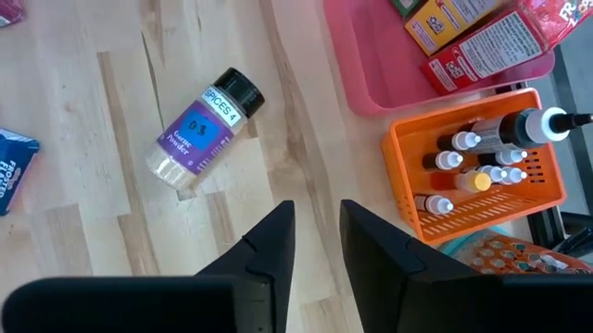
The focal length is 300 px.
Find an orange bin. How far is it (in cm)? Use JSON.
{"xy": [485, 209], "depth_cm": 29.2}
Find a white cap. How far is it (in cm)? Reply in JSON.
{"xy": [538, 128], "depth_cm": 23.6}
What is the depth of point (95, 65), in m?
0.283
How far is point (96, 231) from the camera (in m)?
0.275
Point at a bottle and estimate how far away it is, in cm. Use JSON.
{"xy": [200, 133], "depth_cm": 24.7}
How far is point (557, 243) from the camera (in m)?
0.317
